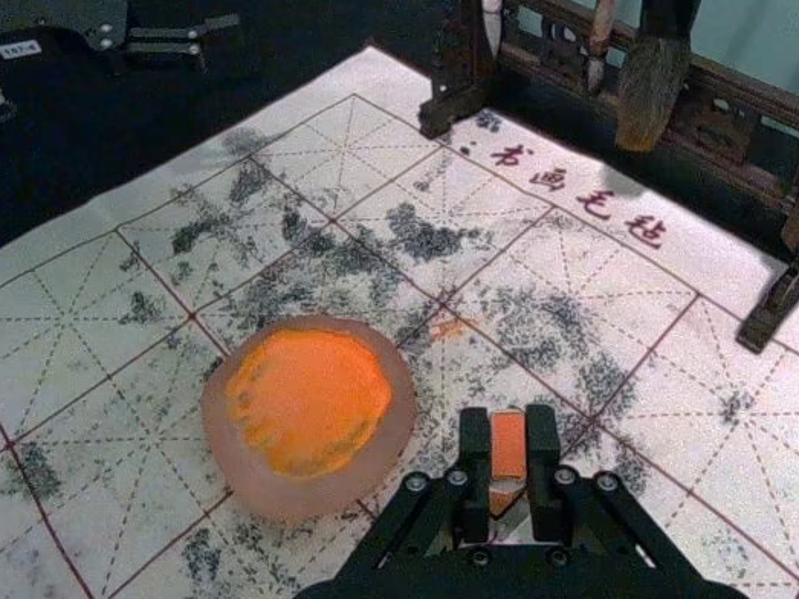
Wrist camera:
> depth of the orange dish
277 millimetres
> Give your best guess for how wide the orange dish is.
92 millimetres
